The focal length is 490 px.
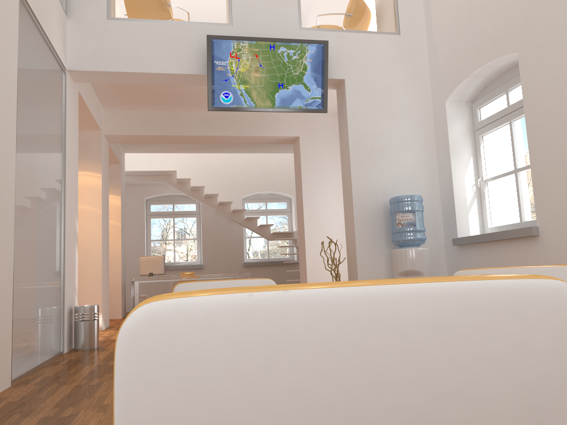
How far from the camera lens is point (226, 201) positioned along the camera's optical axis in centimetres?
1078

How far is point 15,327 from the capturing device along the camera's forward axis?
3602mm

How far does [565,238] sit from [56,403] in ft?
12.9

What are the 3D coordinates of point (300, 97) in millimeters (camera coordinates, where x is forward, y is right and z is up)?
(5686, 196, 1337)

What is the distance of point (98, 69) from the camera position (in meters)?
5.38

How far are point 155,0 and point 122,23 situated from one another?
0.48 meters

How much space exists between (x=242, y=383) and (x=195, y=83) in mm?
5408

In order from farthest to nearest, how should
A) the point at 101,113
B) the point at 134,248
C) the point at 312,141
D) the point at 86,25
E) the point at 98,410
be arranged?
1. the point at 134,248
2. the point at 312,141
3. the point at 101,113
4. the point at 86,25
5. the point at 98,410

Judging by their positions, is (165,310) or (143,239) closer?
(165,310)

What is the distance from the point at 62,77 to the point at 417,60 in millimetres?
4160

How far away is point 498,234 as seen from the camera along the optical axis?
477cm

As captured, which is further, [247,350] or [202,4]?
[202,4]

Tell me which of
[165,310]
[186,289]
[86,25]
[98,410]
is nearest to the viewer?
[165,310]

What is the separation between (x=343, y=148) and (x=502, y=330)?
5.22 m

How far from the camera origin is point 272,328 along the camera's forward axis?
0.87 meters

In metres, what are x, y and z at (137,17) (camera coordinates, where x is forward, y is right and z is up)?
(5.57, -1.65, 2.21)

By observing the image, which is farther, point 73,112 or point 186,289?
point 73,112

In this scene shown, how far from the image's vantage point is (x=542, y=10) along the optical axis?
4.22 metres

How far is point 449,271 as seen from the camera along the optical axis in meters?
5.81

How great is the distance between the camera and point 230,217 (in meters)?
11.2

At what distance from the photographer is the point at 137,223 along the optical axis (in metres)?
11.4

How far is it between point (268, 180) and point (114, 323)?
210 inches

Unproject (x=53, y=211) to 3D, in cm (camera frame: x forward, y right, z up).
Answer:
(472, -221, 1)
